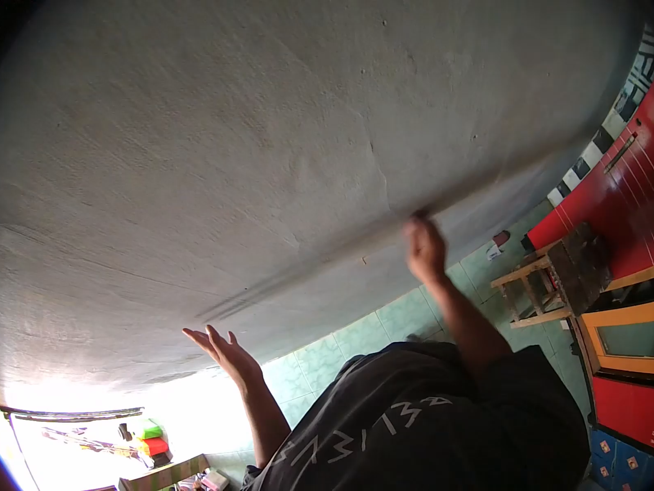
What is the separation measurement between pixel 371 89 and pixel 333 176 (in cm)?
11.1

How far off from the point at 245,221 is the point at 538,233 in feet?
4.48

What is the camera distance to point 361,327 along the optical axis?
1436 millimetres

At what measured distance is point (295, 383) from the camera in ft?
4.71

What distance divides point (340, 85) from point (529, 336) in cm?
155.4

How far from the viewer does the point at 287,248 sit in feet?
1.20

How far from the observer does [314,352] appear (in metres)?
1.46

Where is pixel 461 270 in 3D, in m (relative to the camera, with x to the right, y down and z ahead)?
(0.780, 0.143, 1.310)

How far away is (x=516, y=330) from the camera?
1067 millimetres

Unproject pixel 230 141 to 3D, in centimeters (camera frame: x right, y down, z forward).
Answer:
(-7.7, -8.2, 17.6)

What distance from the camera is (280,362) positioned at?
151.7 centimetres

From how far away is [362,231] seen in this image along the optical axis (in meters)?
0.43

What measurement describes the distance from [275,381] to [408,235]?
149.6cm

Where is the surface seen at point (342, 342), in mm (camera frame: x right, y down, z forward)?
(88, 577, 1419)

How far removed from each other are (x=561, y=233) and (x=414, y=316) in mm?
926

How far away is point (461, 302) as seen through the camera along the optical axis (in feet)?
1.34

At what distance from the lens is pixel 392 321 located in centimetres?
138.4

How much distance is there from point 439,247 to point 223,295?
408 millimetres
